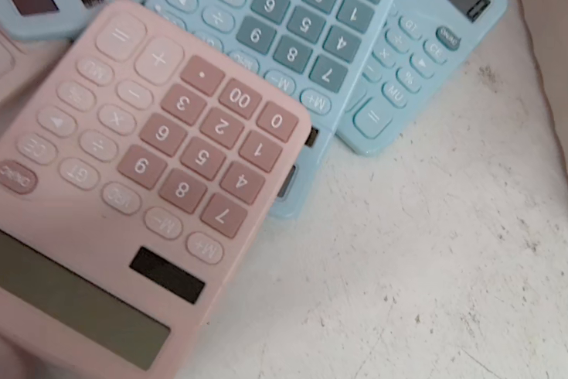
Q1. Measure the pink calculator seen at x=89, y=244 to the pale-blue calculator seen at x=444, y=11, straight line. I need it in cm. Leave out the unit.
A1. 24.6

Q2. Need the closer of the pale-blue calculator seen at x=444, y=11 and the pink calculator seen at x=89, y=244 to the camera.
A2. pink calculator

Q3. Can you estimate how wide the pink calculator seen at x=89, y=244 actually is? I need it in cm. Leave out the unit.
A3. 11.8

